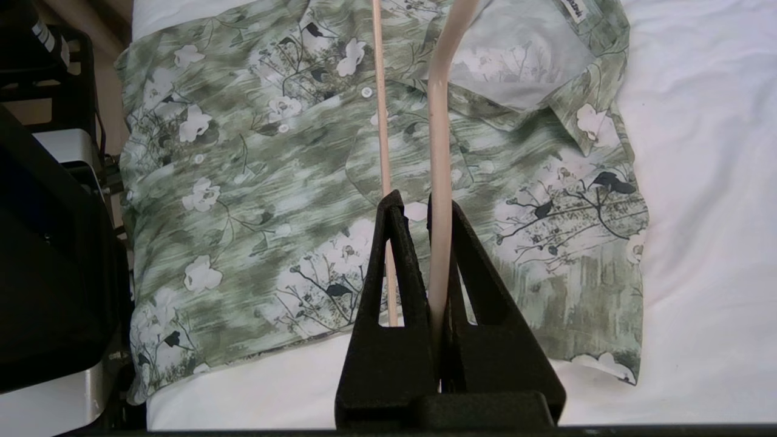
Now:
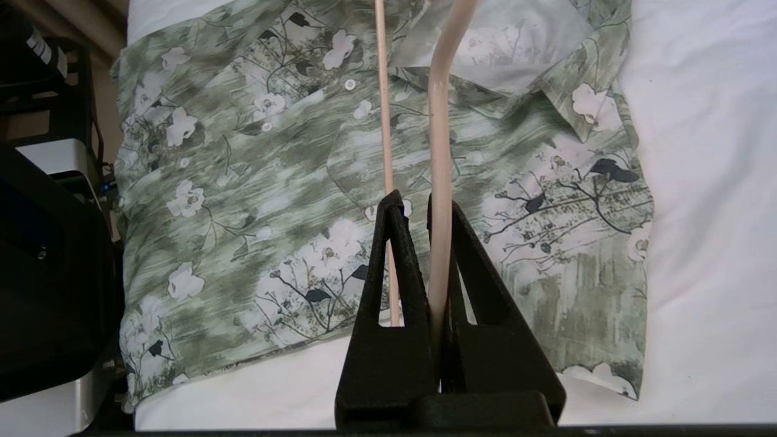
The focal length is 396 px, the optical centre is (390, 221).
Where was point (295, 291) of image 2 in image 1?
[316, 285]
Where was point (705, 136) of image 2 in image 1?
[690, 156]
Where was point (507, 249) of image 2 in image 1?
[518, 250]
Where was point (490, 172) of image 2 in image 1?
[501, 180]
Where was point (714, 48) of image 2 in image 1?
[696, 79]
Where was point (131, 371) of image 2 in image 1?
[145, 362]
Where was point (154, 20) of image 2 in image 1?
[163, 17]
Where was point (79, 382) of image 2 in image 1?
[89, 372]
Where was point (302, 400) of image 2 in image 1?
[324, 389]
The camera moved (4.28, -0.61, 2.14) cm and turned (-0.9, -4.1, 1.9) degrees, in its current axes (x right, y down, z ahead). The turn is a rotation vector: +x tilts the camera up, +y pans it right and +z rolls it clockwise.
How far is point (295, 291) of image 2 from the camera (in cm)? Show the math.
Match in image 1: (316, 285)
Lens distortion: small
With the camera's turn undone = (316, 285) rotated by (0.9, 4.1, -1.9) degrees = (347, 280)
Disparity in x = 347 - 295 = 52 px
Pixels from centre = 347 - 390 = -43 px
Depth = (focal length * move right - pixels from centre * move ahead) / disparity = (396 * 4.28 - (-43) * 2.14) / 52 = (1694.88 - (-92.02)) / 52 = 1786.9 / 52 = 34.4 cm
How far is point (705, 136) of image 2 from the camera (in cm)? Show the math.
Match in image 1: (690, 156)
Lens distortion: small
With the camera's turn undone = (690, 156) rotated by (0.9, 4.1, -1.9) degrees = (736, 134)
Disparity in x = 736 - 705 = 31 px
Pixels from centre = 736 - 390 = 346 px
Depth = (focal length * move right - pixels from centre * move ahead) / disparity = (396 * 4.28 - 346 * 2.14) / 31 = (1694.88 - 740.44) / 31 = 954.44 / 31 = 30.8 cm
